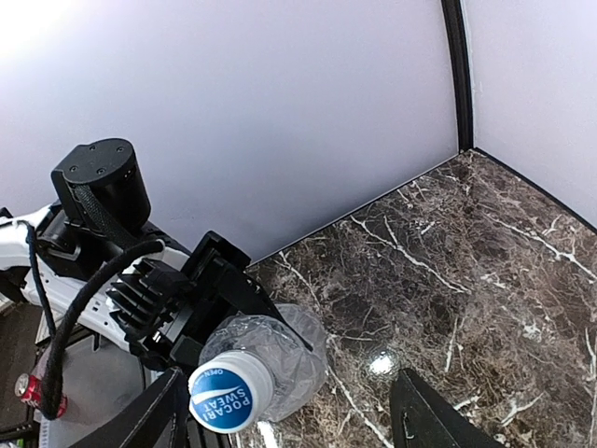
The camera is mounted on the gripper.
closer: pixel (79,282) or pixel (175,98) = pixel (79,282)
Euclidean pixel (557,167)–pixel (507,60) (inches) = 8.9
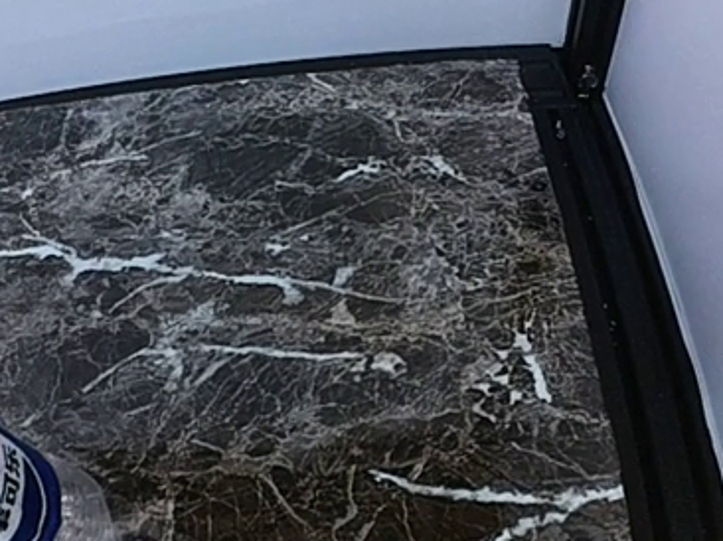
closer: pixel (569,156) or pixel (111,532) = pixel (111,532)
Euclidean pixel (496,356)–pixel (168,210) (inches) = 8.1
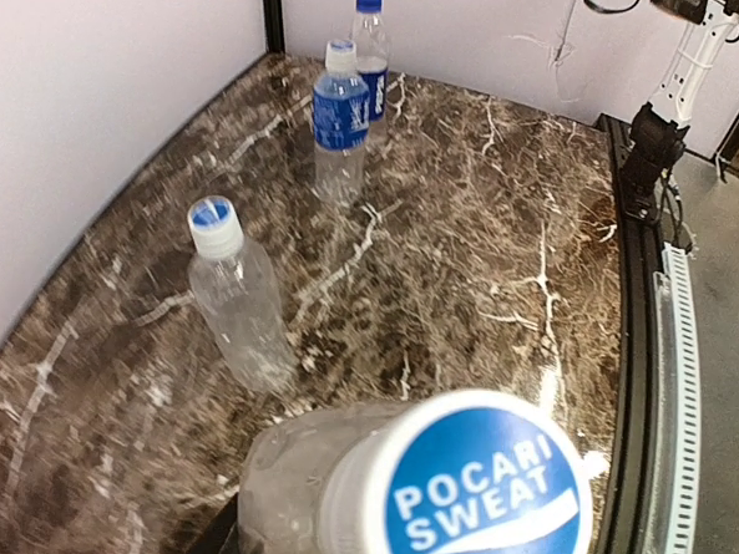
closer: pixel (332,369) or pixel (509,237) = pixel (332,369)
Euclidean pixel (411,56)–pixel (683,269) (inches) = 25.8
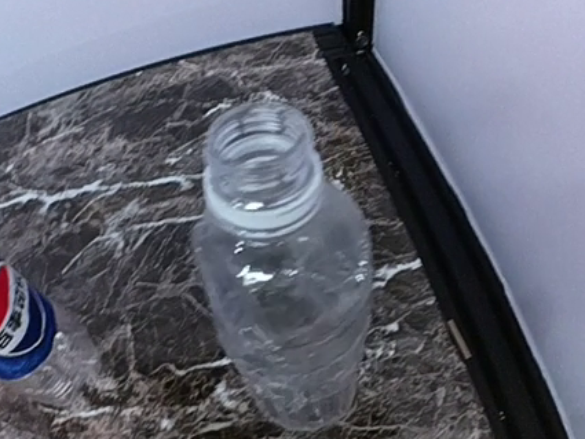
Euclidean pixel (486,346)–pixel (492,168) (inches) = 5.2
